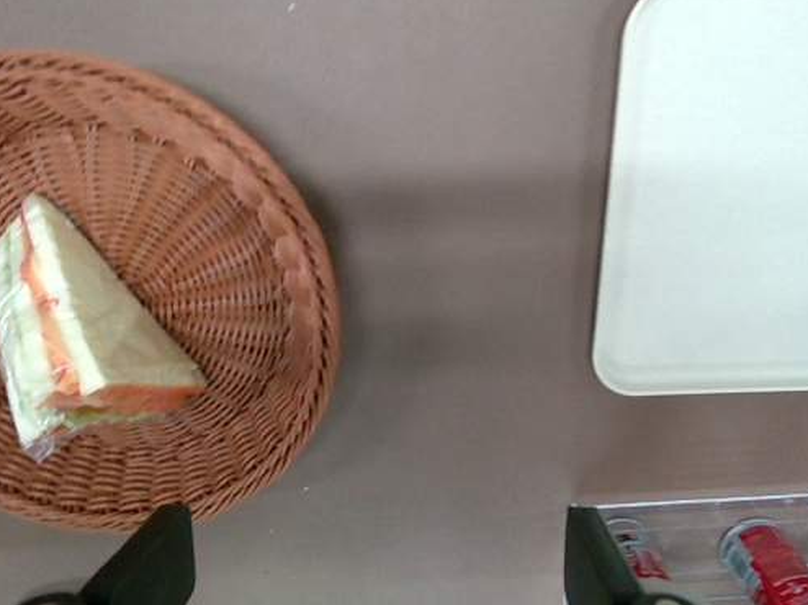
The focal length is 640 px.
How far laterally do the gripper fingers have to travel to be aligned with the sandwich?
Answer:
6.4 inches to the left
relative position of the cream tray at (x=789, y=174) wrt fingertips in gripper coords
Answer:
9.5 inches to the right, 3.9 inches up, 10.1 inches forward
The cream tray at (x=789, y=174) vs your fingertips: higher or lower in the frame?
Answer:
higher
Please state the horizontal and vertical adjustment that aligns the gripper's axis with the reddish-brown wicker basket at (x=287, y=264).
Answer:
2.9 inches to the left, 1.7 inches up
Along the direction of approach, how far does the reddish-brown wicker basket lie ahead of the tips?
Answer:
~9.1 inches
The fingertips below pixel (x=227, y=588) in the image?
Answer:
no
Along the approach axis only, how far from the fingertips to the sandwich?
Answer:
~6.3 inches
